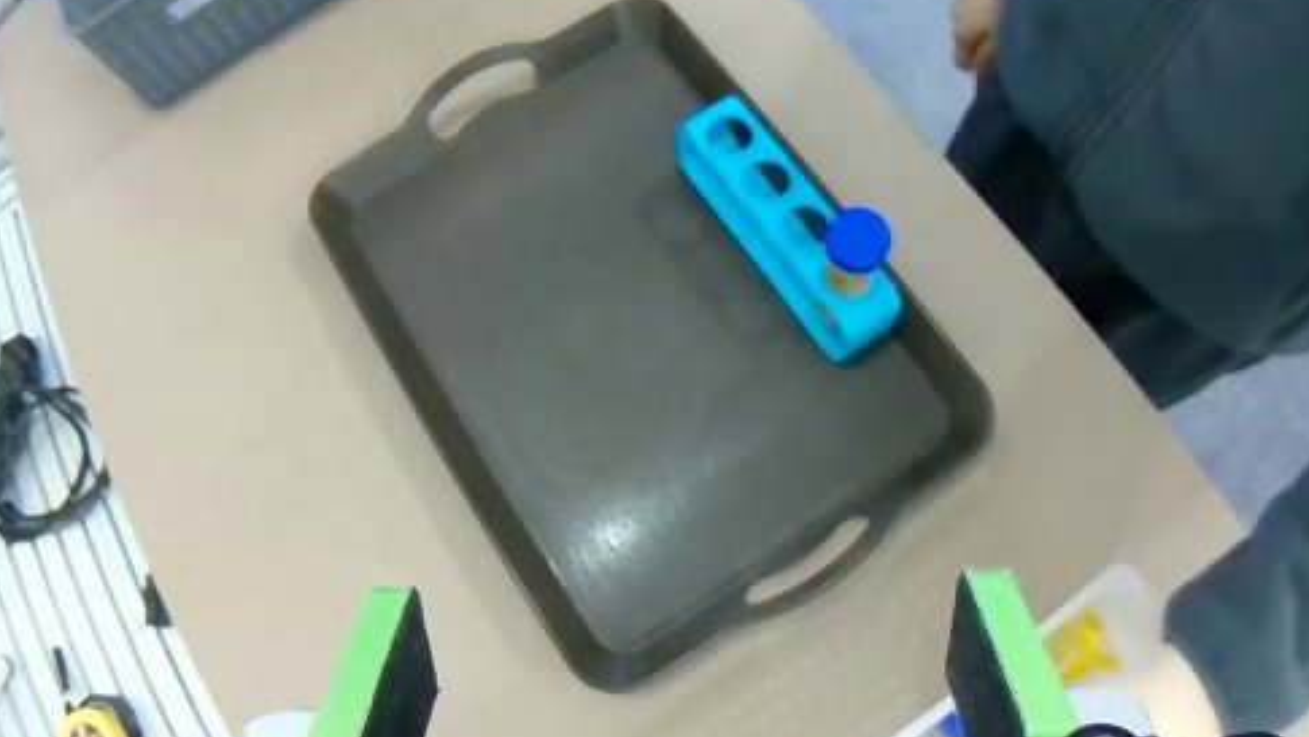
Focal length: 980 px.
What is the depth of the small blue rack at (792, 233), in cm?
59.3
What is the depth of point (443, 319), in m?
0.617
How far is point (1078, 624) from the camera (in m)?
0.490
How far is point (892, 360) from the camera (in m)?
0.587
